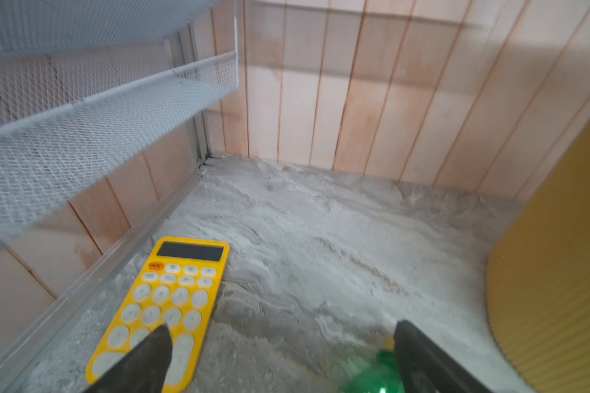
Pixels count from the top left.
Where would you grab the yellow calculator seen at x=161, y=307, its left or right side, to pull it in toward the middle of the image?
right
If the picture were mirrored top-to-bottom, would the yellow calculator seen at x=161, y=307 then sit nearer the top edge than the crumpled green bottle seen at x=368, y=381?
no
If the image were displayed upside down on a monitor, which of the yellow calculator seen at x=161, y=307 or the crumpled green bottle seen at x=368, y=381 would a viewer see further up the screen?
the crumpled green bottle
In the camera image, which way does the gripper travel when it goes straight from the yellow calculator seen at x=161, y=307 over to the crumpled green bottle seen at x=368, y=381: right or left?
right
